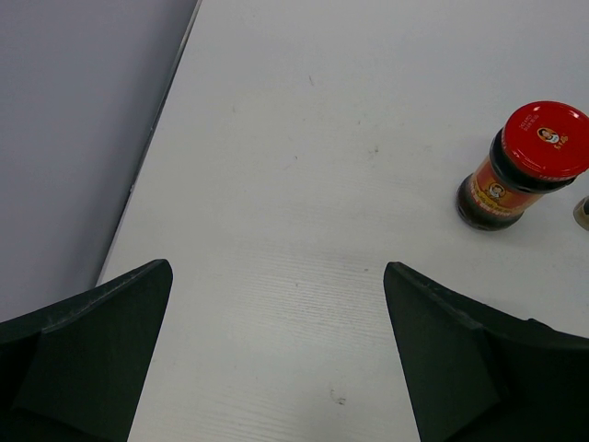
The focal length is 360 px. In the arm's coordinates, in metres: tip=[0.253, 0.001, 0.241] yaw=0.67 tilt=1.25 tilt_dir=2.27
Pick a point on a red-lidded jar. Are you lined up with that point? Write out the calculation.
Red-lidded jar: at (538, 154)
Spot straight below the gripper: (310, 325)
Gap right in the image ≈ 0.176 m
Gap up in the image ≈ 0.105 m
Image right, in the arm's axes = (cos(yaw), sin(yaw)) = (cos(0.67), sin(0.67)) = (0.784, 0.621)
Image up, in the arm's axes = (-sin(yaw), cos(yaw)) = (-0.621, 0.784)
Move = gap right · image right + gap up · image up = 0.176 · (0.784, 0.621) + 0.105 · (-0.621, 0.784) = (0.073, 0.192) m
New position = tip + move = (0.253, 0.001) + (0.073, 0.192) = (0.326, 0.193) m
Length of the move = √(0.073² + 0.192²) = 0.205 m
Lined up (within 0.02 m)? 0.205 ≥ 0.02, so no
